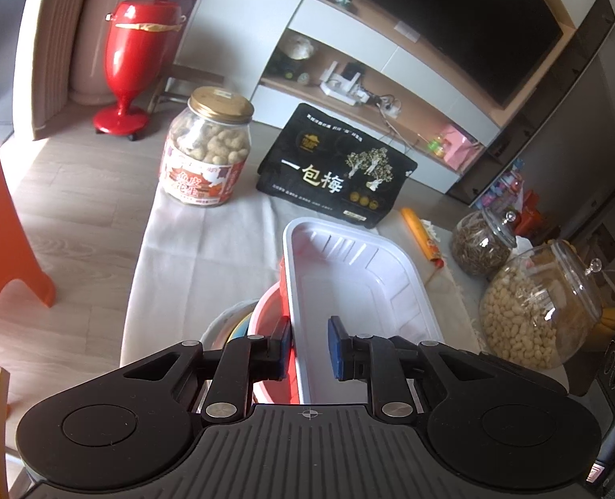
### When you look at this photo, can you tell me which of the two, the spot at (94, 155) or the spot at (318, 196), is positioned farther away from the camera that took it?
spot at (94, 155)

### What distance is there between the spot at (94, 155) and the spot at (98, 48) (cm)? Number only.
56.3

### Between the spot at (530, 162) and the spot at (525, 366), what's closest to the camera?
spot at (525, 366)

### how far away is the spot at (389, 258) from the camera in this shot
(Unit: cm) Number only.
23.8

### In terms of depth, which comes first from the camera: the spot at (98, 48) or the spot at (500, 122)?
spot at (98, 48)

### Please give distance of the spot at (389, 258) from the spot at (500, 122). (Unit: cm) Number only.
240.4

